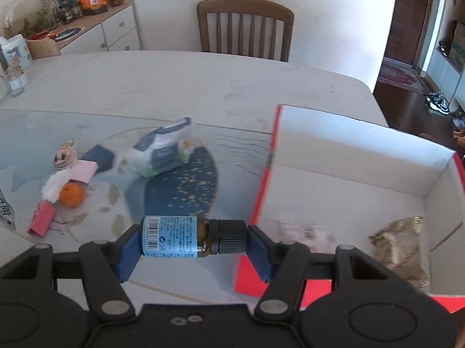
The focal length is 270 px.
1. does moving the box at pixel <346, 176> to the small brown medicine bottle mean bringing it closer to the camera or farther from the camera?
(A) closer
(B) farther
A
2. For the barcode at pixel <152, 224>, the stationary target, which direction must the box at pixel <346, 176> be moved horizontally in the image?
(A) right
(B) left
B
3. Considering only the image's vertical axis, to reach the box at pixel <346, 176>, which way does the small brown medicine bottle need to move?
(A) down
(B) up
B
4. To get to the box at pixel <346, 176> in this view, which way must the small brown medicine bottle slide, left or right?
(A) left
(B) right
B
